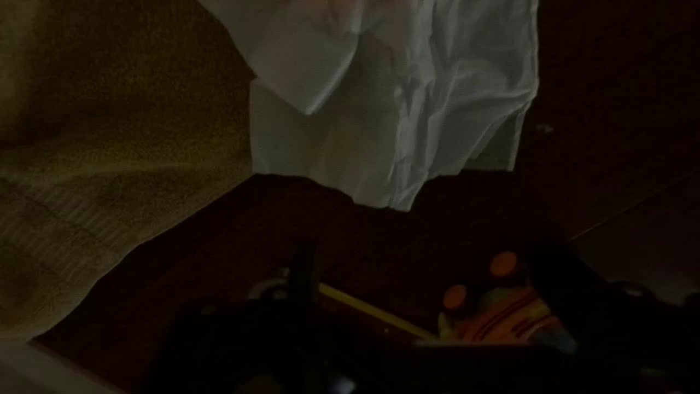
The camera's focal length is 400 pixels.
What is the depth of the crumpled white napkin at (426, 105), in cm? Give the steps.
Real span ≈ 15.7 cm
Opposite edges: (250, 105), (530, 105)
Span in the image = 530 − 250 = 280 px
Distance = focal length × real span ÷ span in the image = 400 × 15.7 ÷ 280 = 22.4 cm
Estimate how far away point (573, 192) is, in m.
0.266
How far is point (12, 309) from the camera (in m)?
0.290
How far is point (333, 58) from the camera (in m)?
0.178
